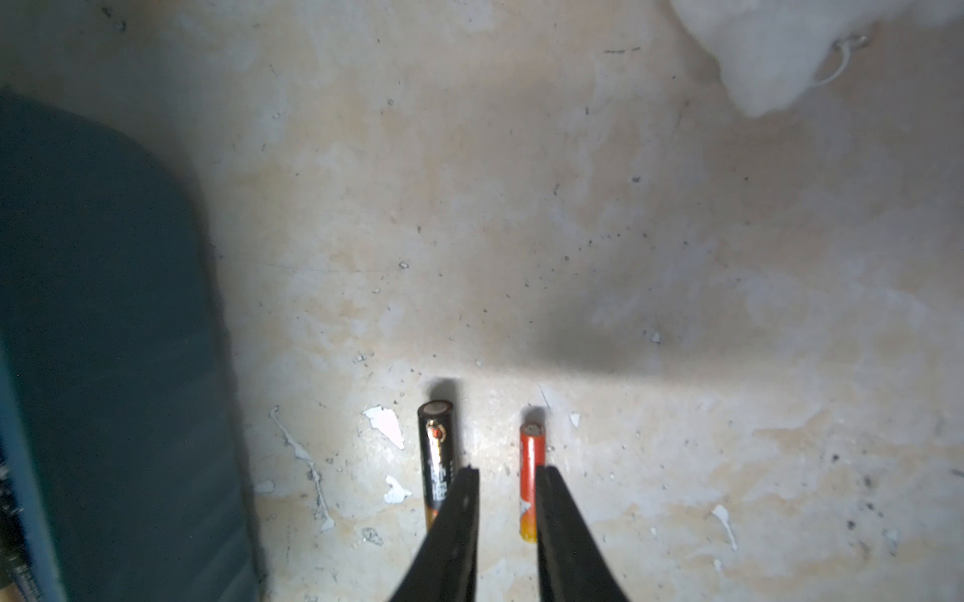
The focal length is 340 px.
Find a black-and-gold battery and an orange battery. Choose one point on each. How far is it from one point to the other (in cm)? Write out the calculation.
Black-and-gold battery: at (437, 433), depth ≈ 12.5 cm
Orange battery: at (533, 431), depth ≈ 12.9 cm
Offset in the image plane ≈ 3.6 cm
Depth offset = 12.9 - 12.5 = 0.4 cm
Distance = sqrt(offset in the image plane^2 + depth offset^2) = sqrt(3.6^2 + 0.4^2) = 3.6 cm
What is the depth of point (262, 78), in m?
0.12
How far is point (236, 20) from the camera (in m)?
0.12
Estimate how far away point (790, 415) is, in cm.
13.0
